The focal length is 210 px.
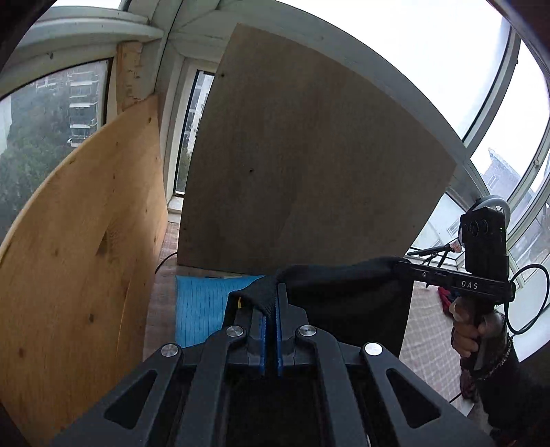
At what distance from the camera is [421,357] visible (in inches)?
16.52

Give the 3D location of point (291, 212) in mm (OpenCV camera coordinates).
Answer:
(32, -32, 344)

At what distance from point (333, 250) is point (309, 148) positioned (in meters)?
0.223

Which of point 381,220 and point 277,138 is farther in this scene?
point 381,220

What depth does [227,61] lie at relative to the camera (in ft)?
0.627

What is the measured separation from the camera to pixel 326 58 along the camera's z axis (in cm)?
20.6

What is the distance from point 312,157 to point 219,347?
28.6 cm

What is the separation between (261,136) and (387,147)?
0.720 ft

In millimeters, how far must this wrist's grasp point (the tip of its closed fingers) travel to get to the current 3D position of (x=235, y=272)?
278

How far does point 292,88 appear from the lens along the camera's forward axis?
22.8 centimetres

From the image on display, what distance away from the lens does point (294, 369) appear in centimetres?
6.4

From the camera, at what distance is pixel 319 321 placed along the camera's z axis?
157 mm

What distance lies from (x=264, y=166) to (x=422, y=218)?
17.01 inches

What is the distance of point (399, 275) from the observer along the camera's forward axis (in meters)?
0.193

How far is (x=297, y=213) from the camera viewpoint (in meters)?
0.349

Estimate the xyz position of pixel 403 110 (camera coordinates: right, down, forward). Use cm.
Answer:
(22.7, -20.8, 26.6)

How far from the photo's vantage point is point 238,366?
0.206ft

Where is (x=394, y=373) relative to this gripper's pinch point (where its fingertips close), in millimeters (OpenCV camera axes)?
(42, 14, -79)

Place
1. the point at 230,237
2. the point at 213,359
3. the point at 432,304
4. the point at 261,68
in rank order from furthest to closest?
the point at 432,304 > the point at 230,237 > the point at 261,68 > the point at 213,359

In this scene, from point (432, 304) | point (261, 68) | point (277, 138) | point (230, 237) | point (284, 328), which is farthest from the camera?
point (432, 304)

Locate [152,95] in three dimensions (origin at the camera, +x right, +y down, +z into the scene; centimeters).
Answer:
(-17.6, -20.1, 22.7)

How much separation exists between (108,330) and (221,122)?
29.3 cm

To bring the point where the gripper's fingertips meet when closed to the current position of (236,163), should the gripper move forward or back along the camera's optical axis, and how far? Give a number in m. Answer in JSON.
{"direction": "forward", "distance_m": 0.147}

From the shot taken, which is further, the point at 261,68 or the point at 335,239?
the point at 335,239

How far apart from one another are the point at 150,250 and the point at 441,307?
1.007 metres

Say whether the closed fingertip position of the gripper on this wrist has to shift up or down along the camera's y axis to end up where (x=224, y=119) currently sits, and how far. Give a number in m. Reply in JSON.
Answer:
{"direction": "up", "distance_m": 0.178}

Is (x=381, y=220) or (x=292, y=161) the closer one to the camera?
(x=292, y=161)
